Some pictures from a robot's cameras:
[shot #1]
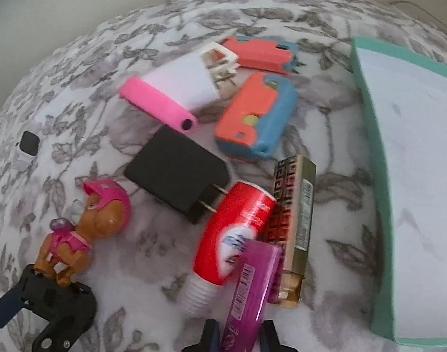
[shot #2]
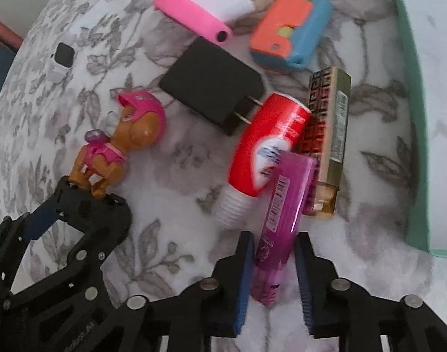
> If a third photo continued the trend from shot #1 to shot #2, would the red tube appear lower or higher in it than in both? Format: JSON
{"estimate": "higher"}
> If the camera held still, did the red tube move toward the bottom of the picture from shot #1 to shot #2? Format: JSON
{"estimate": "no"}
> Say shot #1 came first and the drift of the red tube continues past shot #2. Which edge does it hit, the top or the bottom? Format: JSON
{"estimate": "the top"}
